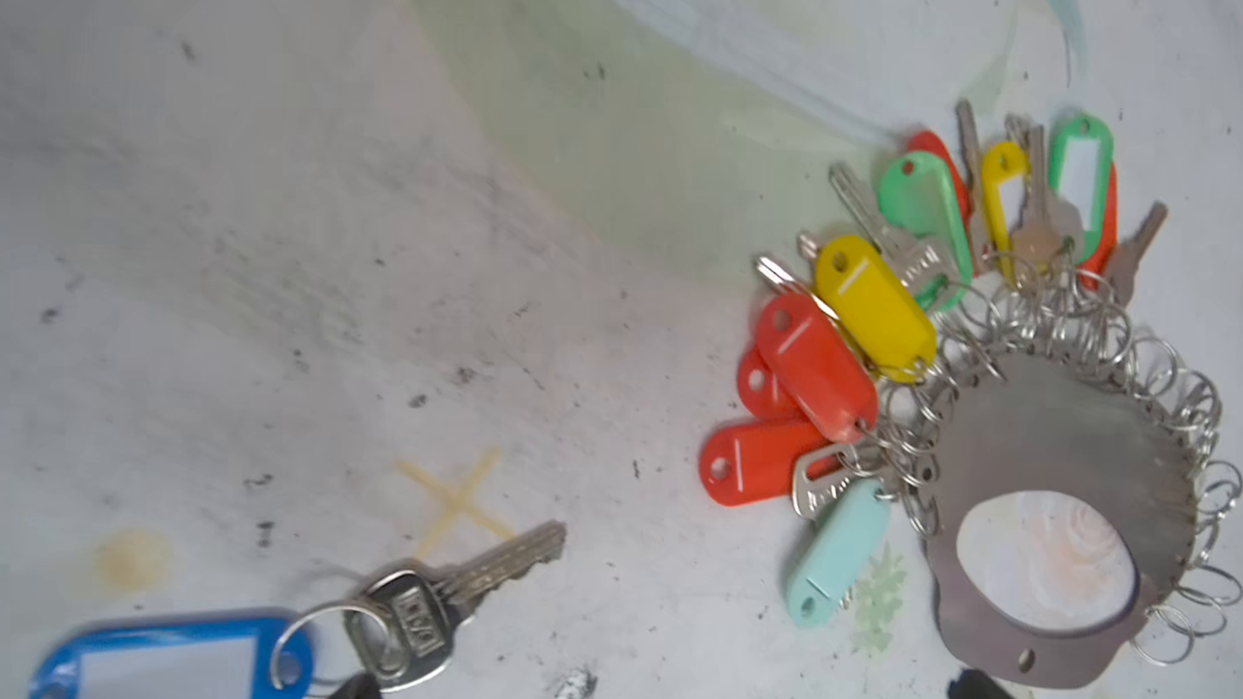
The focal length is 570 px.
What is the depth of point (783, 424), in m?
0.172
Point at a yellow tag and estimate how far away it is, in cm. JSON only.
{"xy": [858, 285], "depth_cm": 17.3}
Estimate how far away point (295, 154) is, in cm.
12.3
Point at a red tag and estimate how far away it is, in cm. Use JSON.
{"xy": [813, 363], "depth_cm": 16.9}
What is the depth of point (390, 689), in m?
0.139
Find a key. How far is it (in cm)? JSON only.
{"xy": [1125, 260], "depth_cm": 22.6}
